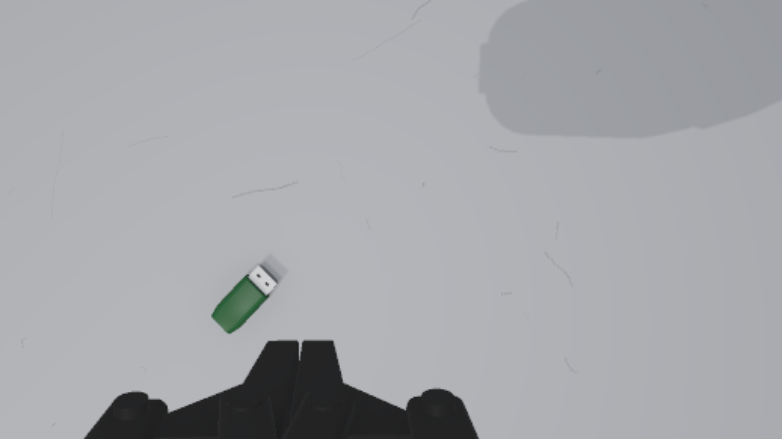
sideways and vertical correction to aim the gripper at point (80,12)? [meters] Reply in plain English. Correction is 0.147m to the left and 0.069m up.
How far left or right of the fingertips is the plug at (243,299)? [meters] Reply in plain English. About 0.051m to the left, I think.
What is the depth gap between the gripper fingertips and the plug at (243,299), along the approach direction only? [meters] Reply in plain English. Estimated 0.251m.
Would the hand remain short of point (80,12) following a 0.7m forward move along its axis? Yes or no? No
